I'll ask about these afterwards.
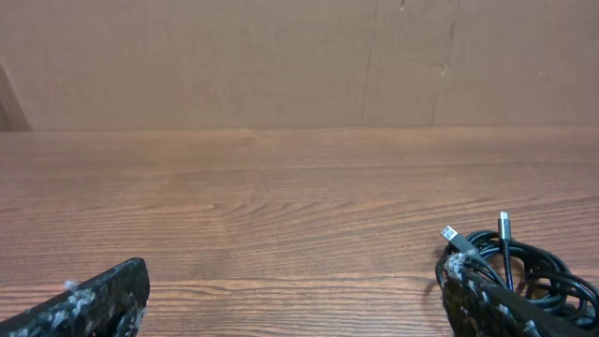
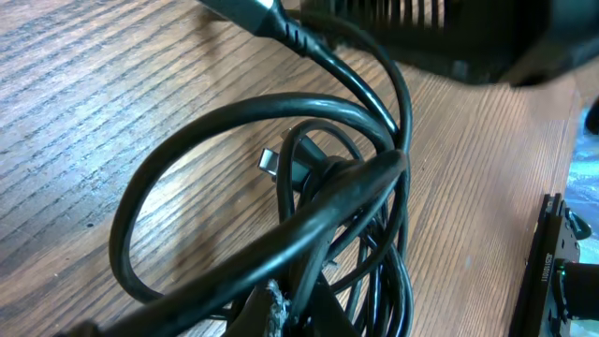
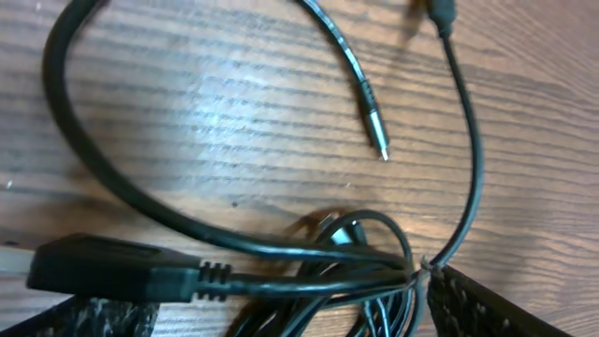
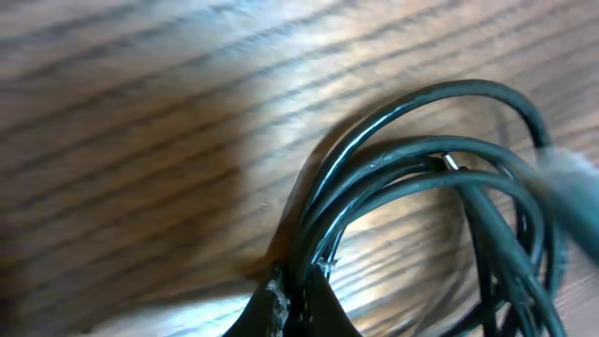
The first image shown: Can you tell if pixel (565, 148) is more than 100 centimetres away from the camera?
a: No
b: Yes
a
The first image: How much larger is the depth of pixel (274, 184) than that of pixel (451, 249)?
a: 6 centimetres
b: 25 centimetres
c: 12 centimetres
c
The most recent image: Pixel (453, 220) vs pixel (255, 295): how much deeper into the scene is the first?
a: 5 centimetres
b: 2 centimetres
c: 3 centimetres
a
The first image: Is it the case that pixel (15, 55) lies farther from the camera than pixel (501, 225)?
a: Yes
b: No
a
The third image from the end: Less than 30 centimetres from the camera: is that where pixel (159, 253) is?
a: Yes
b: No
a
